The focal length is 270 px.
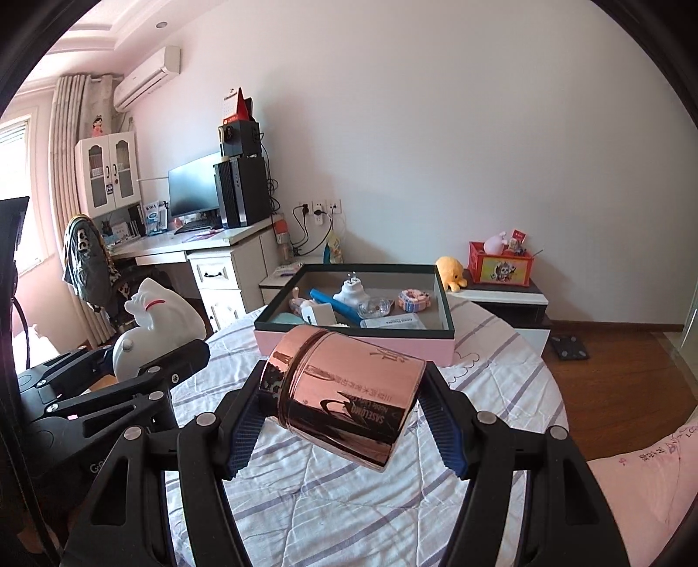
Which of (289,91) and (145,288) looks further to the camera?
(289,91)

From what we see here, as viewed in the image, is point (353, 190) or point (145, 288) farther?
point (353, 190)

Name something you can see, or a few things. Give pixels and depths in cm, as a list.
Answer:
- white striped quilt (502, 362): 32.4 cm
- orange box (502, 271): 119.1 cm
- shiny rose-gold metal tin (345, 393): 8.4 cm

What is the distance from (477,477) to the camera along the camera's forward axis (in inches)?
1.96

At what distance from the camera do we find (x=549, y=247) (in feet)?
4.061

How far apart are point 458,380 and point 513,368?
0.290 ft

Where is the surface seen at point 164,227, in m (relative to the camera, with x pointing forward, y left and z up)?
(1.780, 1.456, 0.580)

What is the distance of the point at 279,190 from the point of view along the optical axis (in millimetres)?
1502

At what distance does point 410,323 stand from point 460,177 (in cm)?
121.2

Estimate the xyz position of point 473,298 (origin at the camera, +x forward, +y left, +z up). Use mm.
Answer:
(1129, -591, 4)

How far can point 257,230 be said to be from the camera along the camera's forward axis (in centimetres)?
132.1

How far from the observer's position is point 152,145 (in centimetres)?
154.5

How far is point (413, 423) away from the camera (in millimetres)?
266

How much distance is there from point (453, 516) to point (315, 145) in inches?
62.81

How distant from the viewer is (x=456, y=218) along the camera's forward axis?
1337mm

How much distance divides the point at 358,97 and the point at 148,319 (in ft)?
5.007

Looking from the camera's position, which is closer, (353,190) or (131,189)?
(353,190)

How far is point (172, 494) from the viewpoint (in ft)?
0.584
